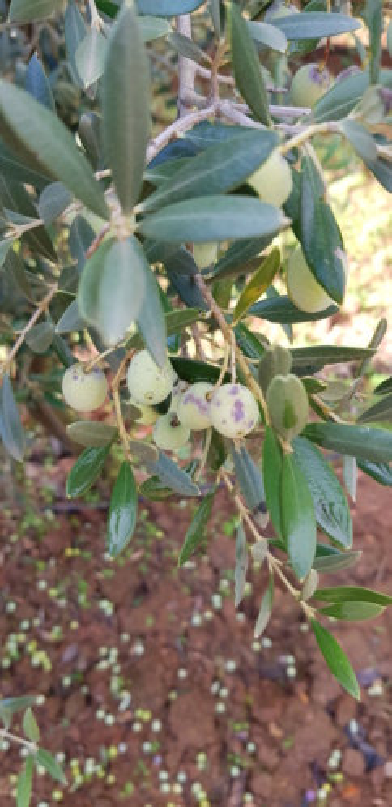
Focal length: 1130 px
**Does the camera see the narrow pointed leaf seen at x=213, y=219 from a shorter distance than the twig seen at x=229, y=341?**
yep

**Find the distance between the point at x=119, y=256 and the camera. (in centimetres)**
35.4 centimetres

**the depth at the olive cluster (centimetres)?**
47.9 centimetres

**I'm trying to figure out if the point at x=51, y=204 or the point at x=230, y=216 is closer to the camera. Which?**
the point at x=230, y=216

